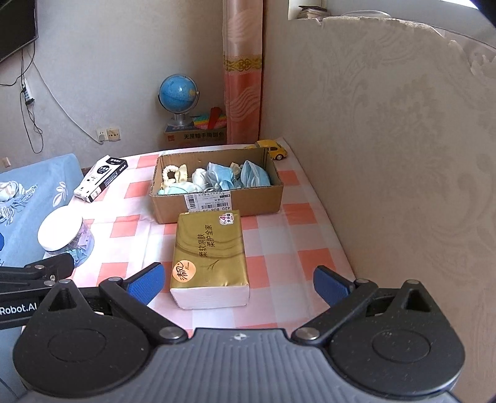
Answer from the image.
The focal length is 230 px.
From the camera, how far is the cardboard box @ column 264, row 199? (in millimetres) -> around 407 mm
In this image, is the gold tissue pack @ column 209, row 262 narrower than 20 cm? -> yes
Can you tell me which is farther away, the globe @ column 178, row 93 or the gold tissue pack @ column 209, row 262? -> the globe
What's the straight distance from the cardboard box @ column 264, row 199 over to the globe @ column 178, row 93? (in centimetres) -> around 92.6 cm
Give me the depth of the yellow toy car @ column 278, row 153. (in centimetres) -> around 57.1 cm
